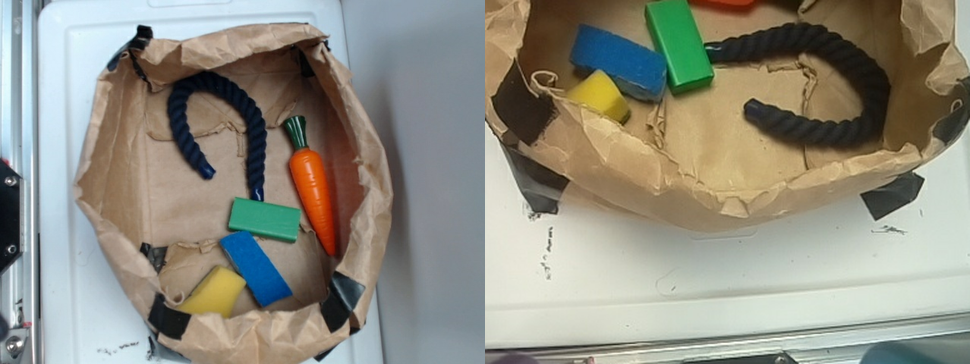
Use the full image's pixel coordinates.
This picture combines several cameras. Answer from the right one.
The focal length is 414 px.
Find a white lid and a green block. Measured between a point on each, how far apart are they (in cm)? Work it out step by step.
White lid: pixel (720, 268), depth ≈ 28.6 cm
Green block: pixel (679, 42), depth ≈ 28.0 cm
Difference across the image ≈ 15.7 cm
Depth difference = 28.6 - 28.0 = 0.6 cm
Straight-line distance = sqrt(difference across the image^2 + depth difference^2) = sqrt(15.7^2 + 0.6^2) = 15.7 cm
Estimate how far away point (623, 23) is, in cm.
29.9
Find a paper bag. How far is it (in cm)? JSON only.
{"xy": [683, 186], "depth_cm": 17.8}
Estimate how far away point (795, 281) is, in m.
0.285
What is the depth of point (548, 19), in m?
0.300
